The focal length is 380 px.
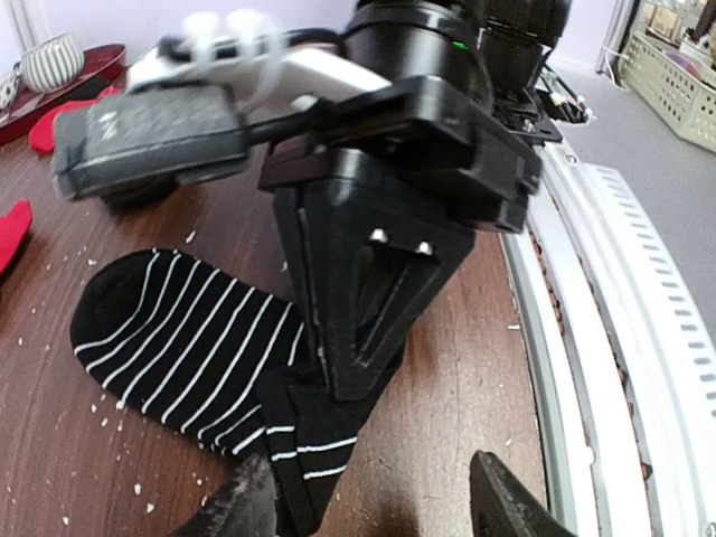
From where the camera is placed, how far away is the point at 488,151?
98 mm

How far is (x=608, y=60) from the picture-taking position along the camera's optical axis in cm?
45.0

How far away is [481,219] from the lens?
0.120 m

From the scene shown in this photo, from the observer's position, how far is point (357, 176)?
0.104m

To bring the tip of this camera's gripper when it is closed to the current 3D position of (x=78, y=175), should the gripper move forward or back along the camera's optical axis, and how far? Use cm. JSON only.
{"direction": "back", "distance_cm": 2.6}

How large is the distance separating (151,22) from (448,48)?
60.0cm

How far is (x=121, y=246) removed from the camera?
0.648 feet

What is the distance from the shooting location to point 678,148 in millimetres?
329

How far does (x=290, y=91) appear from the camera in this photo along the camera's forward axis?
99mm

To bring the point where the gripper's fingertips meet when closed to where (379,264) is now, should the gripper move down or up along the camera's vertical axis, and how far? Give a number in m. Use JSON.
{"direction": "up", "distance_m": 0.058}

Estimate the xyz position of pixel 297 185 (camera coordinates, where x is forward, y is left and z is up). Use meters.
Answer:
(0.124, 0.024, 0.032)

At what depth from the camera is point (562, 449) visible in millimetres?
135

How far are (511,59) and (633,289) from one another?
0.230 m

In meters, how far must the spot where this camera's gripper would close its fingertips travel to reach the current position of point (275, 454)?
0.039

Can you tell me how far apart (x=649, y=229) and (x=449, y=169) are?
0.227 meters

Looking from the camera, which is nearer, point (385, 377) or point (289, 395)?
point (289, 395)

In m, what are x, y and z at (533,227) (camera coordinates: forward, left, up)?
(0.225, -0.106, 0.033)

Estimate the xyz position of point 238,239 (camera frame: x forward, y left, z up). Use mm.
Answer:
(203, 73, 22)

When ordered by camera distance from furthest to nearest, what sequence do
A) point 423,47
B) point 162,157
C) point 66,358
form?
point 66,358
point 423,47
point 162,157

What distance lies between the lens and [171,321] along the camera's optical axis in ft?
0.530

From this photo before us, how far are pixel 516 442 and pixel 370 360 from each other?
72mm

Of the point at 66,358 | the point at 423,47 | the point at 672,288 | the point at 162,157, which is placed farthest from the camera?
the point at 672,288

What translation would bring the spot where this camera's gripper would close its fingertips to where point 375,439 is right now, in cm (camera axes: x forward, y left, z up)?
(4.6, -0.2, -1.1)

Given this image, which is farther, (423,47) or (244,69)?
(423,47)

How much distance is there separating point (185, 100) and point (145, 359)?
0.396 ft

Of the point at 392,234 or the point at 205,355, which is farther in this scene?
the point at 205,355

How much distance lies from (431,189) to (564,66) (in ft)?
1.747
